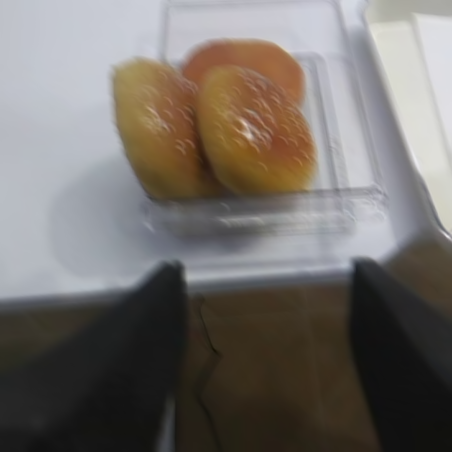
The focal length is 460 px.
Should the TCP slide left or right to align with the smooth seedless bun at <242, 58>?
left
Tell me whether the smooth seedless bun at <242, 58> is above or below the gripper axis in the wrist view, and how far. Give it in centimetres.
4.5 cm up
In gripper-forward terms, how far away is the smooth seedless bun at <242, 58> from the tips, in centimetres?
approximately 27.0 cm
